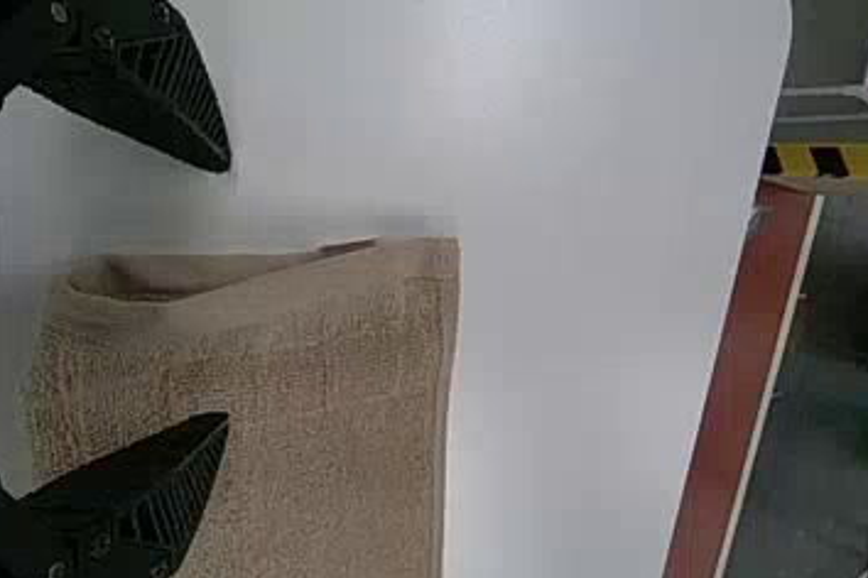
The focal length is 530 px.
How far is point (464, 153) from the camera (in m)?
0.245
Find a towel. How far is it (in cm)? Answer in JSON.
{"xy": [297, 341], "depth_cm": 21.3}
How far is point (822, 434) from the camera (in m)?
3.199
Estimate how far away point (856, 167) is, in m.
1.616
